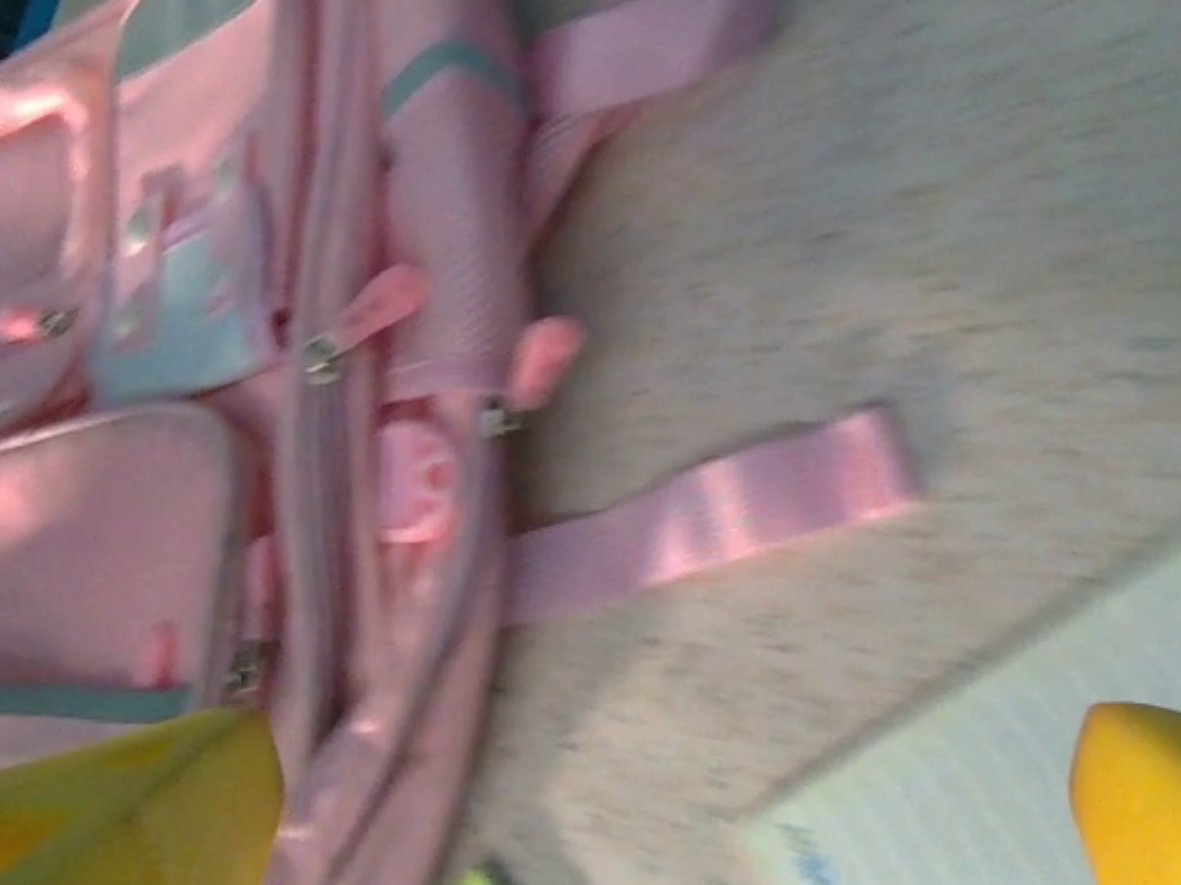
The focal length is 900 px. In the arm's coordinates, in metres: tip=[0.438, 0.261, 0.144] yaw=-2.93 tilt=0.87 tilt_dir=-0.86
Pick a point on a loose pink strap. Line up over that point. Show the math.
Loose pink strap: at (727, 513)
Where the gripper would land: (954, 706)
Error right in the image ~ -0.051 m
Error up in the image ~ 0.047 m
Image right, in the arm's axes = (cos(yaw), sin(yaw)) = (cos(-2.93), sin(-2.93)) = (-0.978, -0.210)
Image up, in the arm's axes = (-sin(yaw), cos(yaw)) = (0.210, -0.978)
Move = error right * image right + error up * image up = -0.051 * (-0.978, -0.210) + 0.047 * (0.210, -0.978) = (0.060, -0.035) m
Goal = tip + move = (0.438, 0.261) + (0.060, -0.035) = (0.498, 0.226) m
Distance to move = sqrt(0.060**2 + (-0.035)**2) = 0.069 m
Lined up before moving (within 0.02 m)? 0.069 >= 0.02, so no
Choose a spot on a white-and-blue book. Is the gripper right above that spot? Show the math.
White-and-blue book: at (1025, 801)
Where the gripper would land: (954, 706)
Error right in the image ~ 0.013 m
Error up in the image ~ -0.019 m
Image right, in the arm's axes = (cos(yaw), sin(yaw)) = (cos(-2.93), sin(-2.93)) = (-0.978, -0.210)
Image up, in the arm's axes = (-sin(yaw), cos(yaw)) = (0.210, -0.978)
Move = error right * image right + error up * image up = 0.013 * (-0.978, -0.210) + (-0.019) * (0.210, -0.978) = (-0.017, 0.016) m
Goal = tip + move = (0.438, 0.261) + (-0.017, 0.016) = (0.421, 0.277) m
Distance to move = sqrt((-0.017)**2 + 0.016**2) = 0.023 m
Lined up (within 0.02 m)? 0.023 >= 0.02, so no
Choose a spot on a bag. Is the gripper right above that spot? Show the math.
Bag: at (198, 387)
Where the gripper would land: (954, 706)
Error right in the image ~ -0.220 m
Error up in the image ~ 0.097 m
Image right, in the arm's axes = (cos(yaw), sin(yaw)) = (cos(-2.93), sin(-2.93)) = (-0.978, -0.210)
Image up, in the arm's axes = (-sin(yaw), cos(yaw)) = (0.210, -0.978)
Move = error right * image right + error up * image up = -0.220 * (-0.978, -0.210) + 0.097 * (0.210, -0.978) = (0.236, -0.049) m
Goal = tip + move = (0.438, 0.261) + (0.236, -0.049) = (0.674, 0.212) m
Distance to move = sqrt(0.236**2 + (-0.049)**2) = 0.241 m
Lined up (within 0.02 m)? 0.241 >= 0.02, so no
